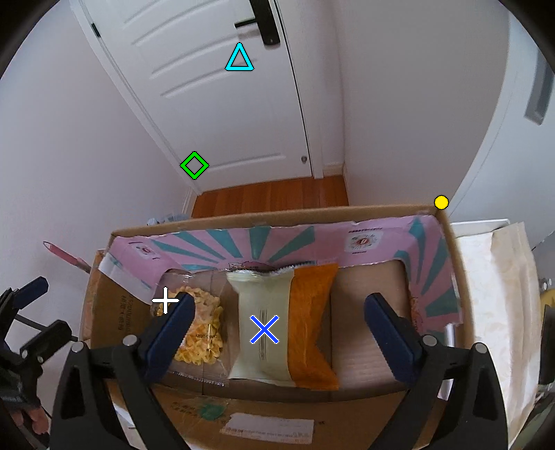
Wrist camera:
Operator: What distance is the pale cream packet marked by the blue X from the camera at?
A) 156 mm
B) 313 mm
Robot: A
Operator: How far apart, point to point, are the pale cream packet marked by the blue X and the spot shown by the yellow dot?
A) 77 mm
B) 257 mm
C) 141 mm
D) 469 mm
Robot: B
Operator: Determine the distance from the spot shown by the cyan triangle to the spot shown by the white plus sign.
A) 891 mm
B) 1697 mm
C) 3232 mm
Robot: A
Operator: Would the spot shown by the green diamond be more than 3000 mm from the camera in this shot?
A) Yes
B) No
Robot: B
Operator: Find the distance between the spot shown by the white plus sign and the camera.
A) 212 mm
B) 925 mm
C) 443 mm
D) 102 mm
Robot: A
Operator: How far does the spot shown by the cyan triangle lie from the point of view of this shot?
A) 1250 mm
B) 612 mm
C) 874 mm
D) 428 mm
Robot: B
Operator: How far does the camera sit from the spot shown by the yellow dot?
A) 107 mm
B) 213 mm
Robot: B
